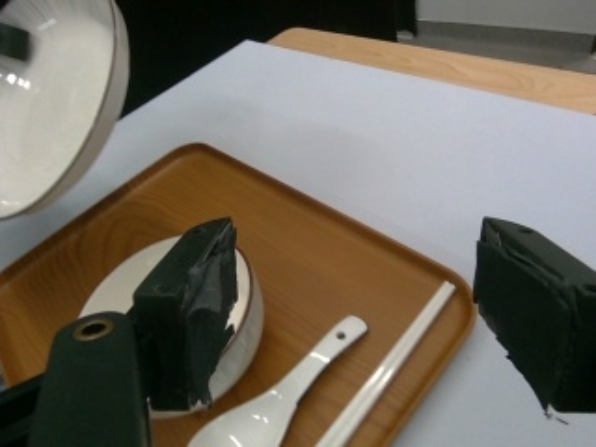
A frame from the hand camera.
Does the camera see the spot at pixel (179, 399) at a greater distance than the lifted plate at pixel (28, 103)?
No
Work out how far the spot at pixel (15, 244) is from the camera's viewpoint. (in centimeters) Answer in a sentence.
In camera coordinates, the spot at pixel (15, 244) has a depth of 45.6 centimeters.
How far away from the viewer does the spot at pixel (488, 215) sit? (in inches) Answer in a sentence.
The spot at pixel (488, 215) appears at a camera distance of 12.2 inches.
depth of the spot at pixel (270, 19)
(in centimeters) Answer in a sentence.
From where the picture was taken, the spot at pixel (270, 19) is about 128.4 centimeters away.
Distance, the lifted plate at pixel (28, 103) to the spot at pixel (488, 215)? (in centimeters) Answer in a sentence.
Between the lifted plate at pixel (28, 103) and the spot at pixel (488, 215), the distance is 37.4 centimeters.
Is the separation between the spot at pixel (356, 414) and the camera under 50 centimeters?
Yes
